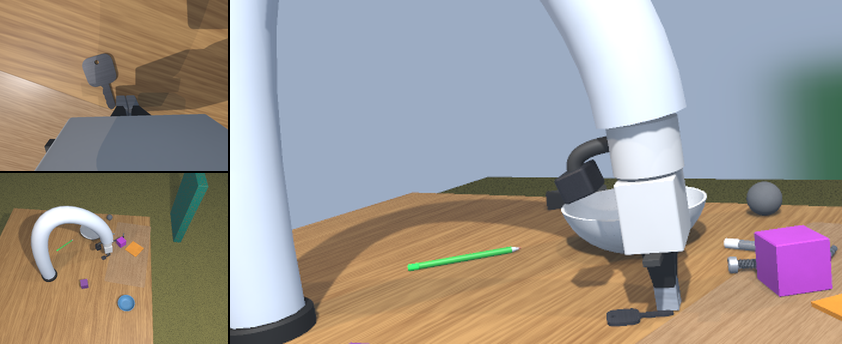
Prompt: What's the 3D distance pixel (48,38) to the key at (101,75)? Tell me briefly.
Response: Around 5.4 centimetres.

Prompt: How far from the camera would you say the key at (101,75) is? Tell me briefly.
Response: Roughly 10.4 centimetres.

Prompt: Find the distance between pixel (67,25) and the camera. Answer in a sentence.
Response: That's 9.2 centimetres.

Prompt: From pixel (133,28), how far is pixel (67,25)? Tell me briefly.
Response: Close to 5.5 centimetres.

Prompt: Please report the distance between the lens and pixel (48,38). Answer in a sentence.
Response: Pixel (48,38) sits about 9.5 centimetres away.

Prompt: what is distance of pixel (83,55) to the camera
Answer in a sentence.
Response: That's 10.1 centimetres.

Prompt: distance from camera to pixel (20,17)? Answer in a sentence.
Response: The camera is 8.9 centimetres from pixel (20,17).

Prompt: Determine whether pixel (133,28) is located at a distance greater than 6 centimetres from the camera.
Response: Yes.

